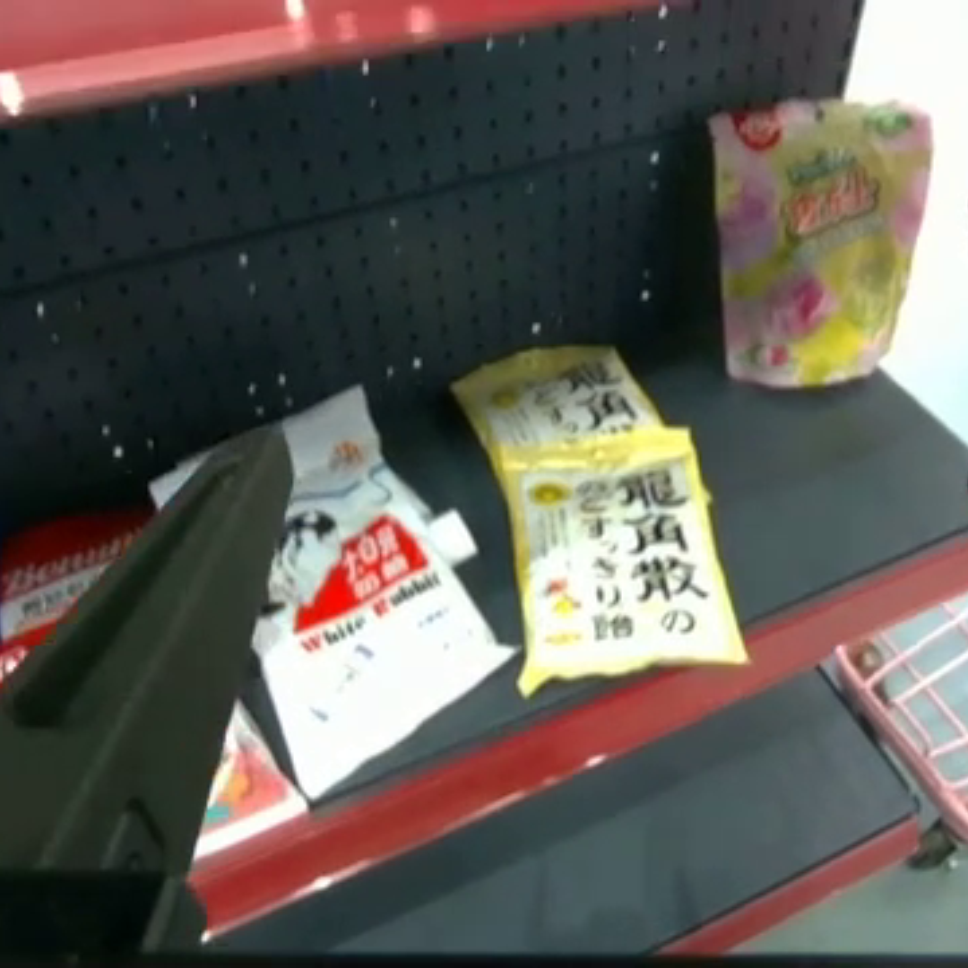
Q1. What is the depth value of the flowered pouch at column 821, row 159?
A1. I'd estimate 618 mm.

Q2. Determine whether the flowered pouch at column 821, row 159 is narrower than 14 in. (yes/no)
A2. yes

